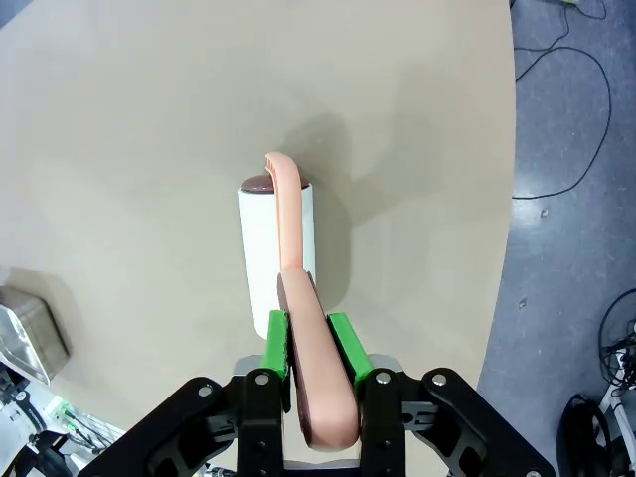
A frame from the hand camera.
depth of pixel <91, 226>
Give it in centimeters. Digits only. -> 31.3
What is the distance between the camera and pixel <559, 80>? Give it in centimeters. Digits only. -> 87.5
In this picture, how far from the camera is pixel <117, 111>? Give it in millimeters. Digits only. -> 259
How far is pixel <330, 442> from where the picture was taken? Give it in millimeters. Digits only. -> 107
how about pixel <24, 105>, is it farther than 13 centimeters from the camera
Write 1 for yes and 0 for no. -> 1
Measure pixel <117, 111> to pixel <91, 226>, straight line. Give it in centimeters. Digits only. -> 12.3
